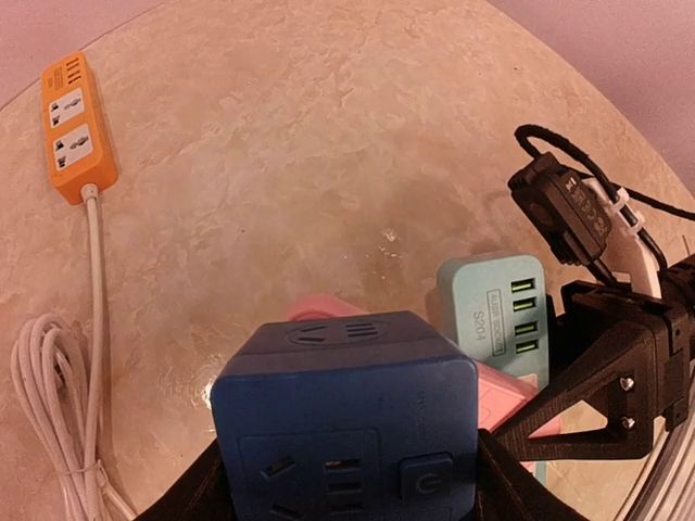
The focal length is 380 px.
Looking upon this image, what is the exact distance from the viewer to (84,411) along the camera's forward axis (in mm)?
196

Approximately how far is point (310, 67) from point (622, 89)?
1.420 feet

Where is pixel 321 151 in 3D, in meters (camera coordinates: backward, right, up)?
(-0.297, -0.021, 0.087)

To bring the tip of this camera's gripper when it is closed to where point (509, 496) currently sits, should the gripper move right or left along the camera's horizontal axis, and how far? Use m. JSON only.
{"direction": "right", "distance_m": 0.030}

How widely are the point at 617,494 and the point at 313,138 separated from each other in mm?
406

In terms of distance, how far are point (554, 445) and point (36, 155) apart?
1.408ft

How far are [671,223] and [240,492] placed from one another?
1.657ft

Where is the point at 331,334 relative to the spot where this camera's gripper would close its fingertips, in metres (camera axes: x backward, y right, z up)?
(-0.012, -0.006, 0.030)

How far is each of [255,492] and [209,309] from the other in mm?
186

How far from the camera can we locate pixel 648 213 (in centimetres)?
34.2

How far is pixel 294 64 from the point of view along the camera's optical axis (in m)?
0.327

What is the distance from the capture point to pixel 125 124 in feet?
0.920

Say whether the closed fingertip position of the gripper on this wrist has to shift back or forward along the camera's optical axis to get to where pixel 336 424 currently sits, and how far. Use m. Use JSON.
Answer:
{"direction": "back", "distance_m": 0.020}

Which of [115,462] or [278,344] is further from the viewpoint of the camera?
[115,462]

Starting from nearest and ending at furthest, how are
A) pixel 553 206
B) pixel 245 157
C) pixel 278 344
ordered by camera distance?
1. pixel 278 344
2. pixel 553 206
3. pixel 245 157

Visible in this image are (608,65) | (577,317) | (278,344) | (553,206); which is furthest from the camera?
(608,65)

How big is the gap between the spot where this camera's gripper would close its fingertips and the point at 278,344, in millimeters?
35

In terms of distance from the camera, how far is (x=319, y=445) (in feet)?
0.243

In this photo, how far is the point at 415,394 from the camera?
75 millimetres

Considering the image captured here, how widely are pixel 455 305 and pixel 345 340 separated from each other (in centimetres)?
8.7

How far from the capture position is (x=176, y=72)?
0.307 meters

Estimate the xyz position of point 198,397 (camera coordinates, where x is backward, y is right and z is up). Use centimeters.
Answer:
(-22.2, -9.6, -8.7)

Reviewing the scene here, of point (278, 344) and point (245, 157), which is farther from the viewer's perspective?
point (245, 157)

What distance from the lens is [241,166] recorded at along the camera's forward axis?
0.282m

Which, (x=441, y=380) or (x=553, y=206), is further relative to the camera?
(x=553, y=206)

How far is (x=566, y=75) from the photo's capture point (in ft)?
1.305

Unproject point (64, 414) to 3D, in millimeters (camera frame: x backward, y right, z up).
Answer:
(-188, -185, -99)
